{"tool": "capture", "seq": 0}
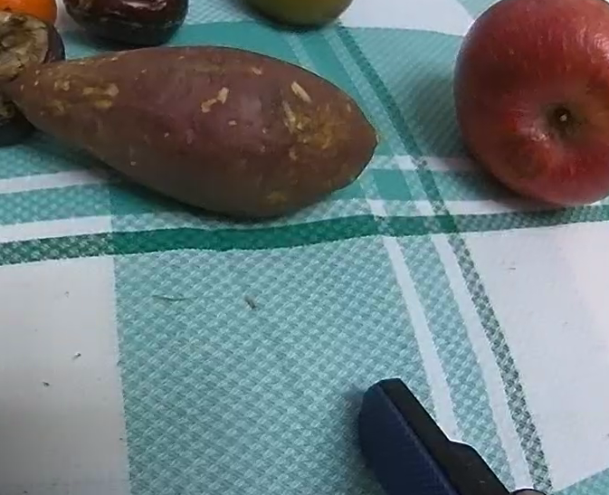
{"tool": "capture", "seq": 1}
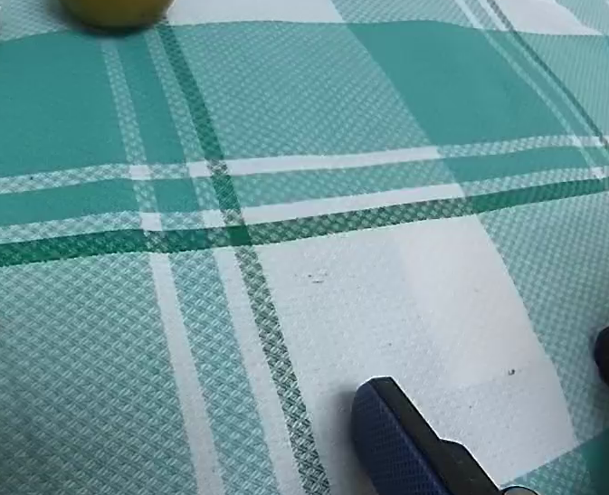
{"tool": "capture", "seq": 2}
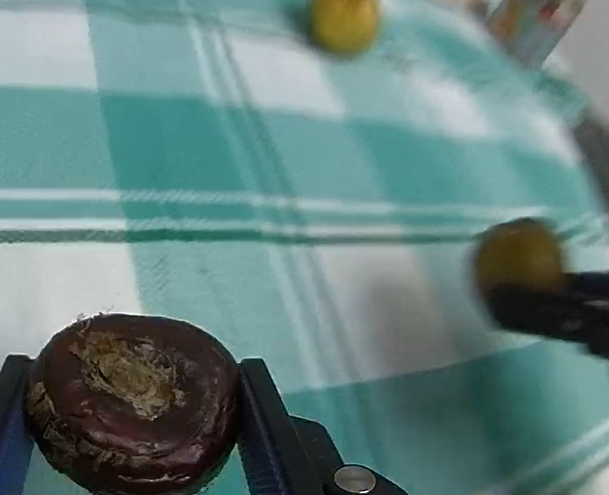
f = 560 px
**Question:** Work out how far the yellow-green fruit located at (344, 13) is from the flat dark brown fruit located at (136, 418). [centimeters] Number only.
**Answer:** 35.6

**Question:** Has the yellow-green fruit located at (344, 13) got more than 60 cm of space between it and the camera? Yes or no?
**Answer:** No

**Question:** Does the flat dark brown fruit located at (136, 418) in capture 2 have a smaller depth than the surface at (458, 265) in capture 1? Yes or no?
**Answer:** Yes

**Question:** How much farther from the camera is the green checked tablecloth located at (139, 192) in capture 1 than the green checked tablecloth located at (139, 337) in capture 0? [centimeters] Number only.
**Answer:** 2.3

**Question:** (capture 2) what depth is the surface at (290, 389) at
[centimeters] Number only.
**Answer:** 23.6

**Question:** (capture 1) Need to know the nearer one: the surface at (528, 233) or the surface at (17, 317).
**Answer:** surface at (17, 317)

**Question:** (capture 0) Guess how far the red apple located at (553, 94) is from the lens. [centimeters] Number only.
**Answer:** 14.1

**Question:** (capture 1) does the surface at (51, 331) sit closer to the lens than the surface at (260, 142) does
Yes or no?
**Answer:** Yes

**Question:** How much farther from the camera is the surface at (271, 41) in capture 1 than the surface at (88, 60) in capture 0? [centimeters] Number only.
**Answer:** 7.4

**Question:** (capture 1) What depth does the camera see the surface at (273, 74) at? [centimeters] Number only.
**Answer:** 18.5

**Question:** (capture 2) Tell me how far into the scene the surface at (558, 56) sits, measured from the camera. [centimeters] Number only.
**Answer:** 74.4

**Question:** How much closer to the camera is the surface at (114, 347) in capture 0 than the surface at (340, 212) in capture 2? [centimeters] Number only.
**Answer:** 20.1

